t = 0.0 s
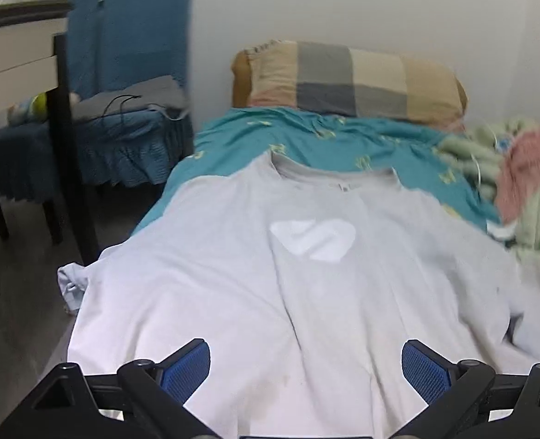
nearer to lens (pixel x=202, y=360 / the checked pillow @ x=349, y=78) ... pixel x=202, y=360
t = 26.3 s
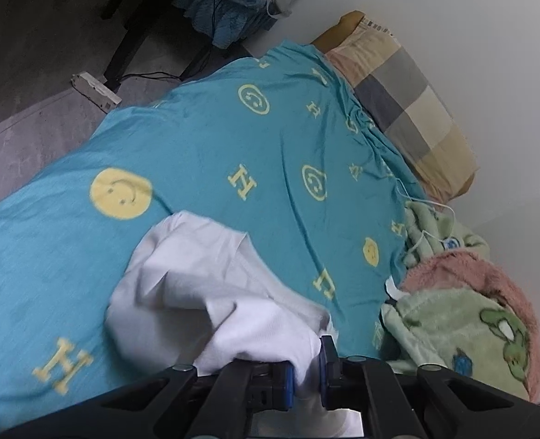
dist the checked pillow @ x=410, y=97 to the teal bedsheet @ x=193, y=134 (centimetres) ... 86.1
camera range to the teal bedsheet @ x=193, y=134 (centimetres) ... 50.4
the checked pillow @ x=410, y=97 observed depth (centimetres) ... 106.4
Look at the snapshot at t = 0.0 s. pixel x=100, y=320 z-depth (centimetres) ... 29.5
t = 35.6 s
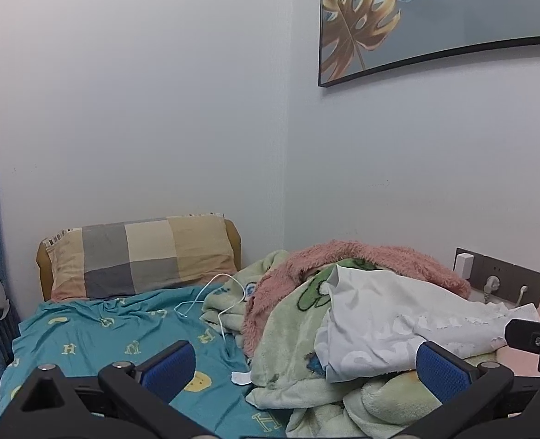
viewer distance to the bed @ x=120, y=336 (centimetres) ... 81.1
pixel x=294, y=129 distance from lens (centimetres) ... 154.2
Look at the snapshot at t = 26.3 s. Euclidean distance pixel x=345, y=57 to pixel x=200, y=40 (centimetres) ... 65.8
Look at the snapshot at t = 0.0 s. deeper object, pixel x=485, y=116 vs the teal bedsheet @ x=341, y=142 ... pixel x=485, y=116
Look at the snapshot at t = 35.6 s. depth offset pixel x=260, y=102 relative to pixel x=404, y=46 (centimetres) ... 68.4
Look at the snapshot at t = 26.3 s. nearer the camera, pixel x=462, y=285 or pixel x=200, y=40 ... pixel x=462, y=285
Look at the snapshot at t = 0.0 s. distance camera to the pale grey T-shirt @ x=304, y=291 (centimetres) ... 32.5
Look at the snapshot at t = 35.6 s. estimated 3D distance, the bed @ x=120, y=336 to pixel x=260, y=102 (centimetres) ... 120.4
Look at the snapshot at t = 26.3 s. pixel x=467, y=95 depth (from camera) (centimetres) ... 117.4
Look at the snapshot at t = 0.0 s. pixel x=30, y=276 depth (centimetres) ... 94.7
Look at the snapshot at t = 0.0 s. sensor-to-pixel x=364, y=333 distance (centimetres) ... 28.1
